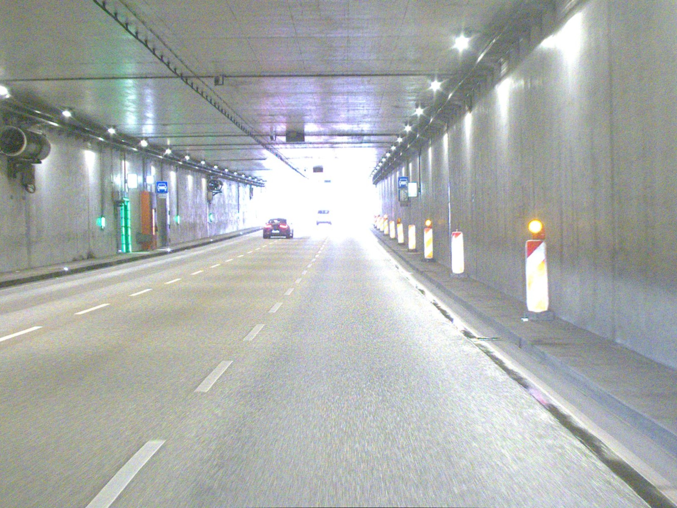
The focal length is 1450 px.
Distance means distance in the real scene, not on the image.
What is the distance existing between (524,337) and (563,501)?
10.9 meters

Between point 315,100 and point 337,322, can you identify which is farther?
point 315,100

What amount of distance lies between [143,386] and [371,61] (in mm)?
20501

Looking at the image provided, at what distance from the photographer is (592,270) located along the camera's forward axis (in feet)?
63.3

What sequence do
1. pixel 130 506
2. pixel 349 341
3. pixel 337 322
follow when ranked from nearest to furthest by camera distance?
1. pixel 130 506
2. pixel 349 341
3. pixel 337 322

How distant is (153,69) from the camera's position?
34491mm

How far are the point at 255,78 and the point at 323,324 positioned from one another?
15828 mm

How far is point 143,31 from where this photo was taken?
91.4 feet

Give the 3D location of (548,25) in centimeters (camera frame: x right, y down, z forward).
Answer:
(330, -357, 2273)

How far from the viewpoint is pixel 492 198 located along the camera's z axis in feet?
110

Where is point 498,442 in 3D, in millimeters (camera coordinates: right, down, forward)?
(1121, 1313, 10170)

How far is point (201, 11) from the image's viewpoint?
82.4 feet

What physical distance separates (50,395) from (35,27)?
15567 millimetres

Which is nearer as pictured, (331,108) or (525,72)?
(525,72)

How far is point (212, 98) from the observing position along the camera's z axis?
42821 millimetres

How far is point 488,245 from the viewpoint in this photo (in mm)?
34960

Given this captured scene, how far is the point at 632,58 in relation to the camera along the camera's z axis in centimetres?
1617

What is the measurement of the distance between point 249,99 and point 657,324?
96.0 ft

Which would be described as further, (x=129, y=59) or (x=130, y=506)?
(x=129, y=59)

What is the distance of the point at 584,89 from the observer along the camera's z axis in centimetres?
1979

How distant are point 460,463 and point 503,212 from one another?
2228 centimetres

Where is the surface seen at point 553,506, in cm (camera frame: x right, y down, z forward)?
(119, 138, 799)

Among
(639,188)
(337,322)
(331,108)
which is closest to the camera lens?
(639,188)
